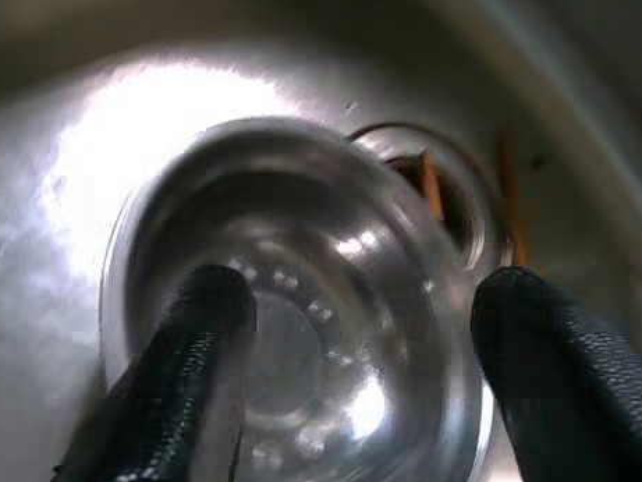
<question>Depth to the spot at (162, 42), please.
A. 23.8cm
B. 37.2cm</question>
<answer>A</answer>
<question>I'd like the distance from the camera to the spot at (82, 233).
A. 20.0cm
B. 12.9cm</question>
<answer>A</answer>
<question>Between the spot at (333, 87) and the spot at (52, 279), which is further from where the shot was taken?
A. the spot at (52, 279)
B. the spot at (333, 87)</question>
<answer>B</answer>
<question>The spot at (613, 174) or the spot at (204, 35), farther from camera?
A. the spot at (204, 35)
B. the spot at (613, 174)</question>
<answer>B</answer>
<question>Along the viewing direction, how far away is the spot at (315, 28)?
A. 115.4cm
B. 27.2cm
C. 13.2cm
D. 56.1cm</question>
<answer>B</answer>
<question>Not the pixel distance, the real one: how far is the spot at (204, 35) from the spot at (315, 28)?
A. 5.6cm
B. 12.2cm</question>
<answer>A</answer>
